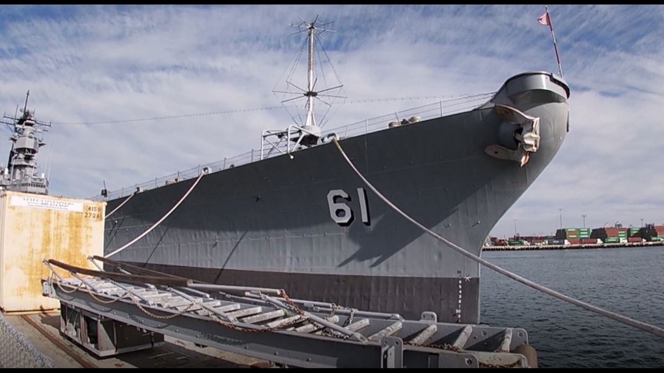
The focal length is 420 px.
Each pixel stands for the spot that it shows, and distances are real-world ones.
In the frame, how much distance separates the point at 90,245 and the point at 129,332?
186 inches

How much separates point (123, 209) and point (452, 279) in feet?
47.1

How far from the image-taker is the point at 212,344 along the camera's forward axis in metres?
4.43

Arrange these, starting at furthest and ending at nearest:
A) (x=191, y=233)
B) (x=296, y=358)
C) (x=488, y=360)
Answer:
1. (x=191, y=233)
2. (x=296, y=358)
3. (x=488, y=360)

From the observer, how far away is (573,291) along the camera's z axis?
20906mm

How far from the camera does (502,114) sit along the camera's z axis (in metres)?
8.10

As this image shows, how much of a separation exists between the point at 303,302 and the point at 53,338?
13.4 ft

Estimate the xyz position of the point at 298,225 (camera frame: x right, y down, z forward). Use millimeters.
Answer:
(-859, 1020, 10797)

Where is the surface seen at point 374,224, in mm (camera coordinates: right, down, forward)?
(966, 870, 9547)

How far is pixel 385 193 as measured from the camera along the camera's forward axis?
9547mm

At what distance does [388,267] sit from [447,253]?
134cm

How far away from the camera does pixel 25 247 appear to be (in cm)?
855

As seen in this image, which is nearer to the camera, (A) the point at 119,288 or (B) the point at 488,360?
(B) the point at 488,360

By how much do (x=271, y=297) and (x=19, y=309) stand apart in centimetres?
672

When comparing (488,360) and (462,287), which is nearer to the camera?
(488,360)

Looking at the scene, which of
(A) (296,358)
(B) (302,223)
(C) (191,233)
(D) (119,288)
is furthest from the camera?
(C) (191,233)

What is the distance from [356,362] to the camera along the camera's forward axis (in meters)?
3.51

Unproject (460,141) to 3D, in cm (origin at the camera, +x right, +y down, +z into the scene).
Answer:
(269, -94, 867)

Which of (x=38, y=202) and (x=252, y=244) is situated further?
(x=252, y=244)

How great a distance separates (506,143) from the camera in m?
8.13

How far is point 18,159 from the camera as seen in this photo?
72.2 ft

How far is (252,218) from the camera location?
39.0 ft

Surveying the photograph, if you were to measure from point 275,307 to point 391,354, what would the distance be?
8.42 ft
